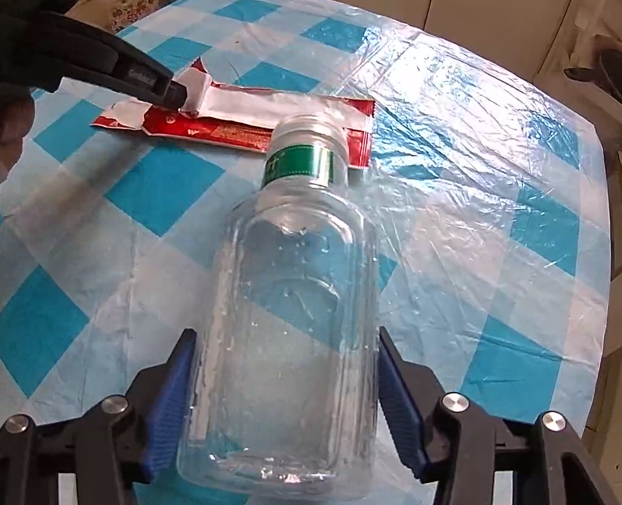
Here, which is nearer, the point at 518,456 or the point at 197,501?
the point at 518,456

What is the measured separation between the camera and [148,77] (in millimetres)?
121

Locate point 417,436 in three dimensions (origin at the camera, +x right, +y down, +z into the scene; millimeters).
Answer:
(26, 43, 72)

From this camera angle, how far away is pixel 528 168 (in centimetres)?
21.8

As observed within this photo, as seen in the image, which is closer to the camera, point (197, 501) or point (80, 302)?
point (197, 501)

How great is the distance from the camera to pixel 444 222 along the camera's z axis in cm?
18.8

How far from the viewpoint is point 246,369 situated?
0.339 feet

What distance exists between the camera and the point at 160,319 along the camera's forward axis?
0.149 meters

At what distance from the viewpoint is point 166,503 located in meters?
0.107

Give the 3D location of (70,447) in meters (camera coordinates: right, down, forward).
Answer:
(-0.056, 0.047, 0.059)

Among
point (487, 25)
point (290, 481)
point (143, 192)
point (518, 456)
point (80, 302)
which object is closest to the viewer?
point (518, 456)

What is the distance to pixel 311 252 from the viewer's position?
121 mm

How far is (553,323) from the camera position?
0.160 metres

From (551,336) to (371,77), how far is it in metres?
0.223

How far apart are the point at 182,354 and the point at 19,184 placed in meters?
0.201

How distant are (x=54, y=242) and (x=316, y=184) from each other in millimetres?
154

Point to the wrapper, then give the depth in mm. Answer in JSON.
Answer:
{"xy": [262, 118], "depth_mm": 215}

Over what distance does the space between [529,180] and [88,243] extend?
287mm

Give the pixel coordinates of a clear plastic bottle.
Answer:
[289, 325]
